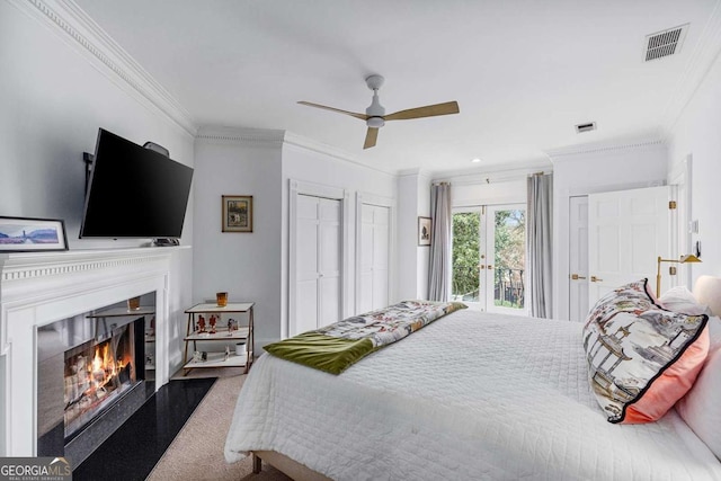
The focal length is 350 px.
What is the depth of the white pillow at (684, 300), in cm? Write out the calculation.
Edges: (658, 300), (707, 308)
Physical size ≈ 23.7 cm
Size in pixels = √((707 - 658)² + (308 - 300)²) = 50 px
Distance = focal length · physical size / size in pixels = 350 · 23.7 / 50 = 165.9 cm
